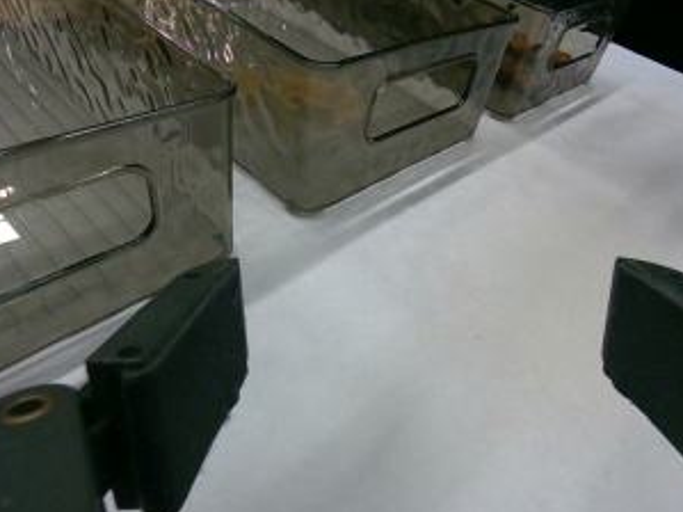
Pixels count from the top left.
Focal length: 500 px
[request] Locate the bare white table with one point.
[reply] [496, 261]
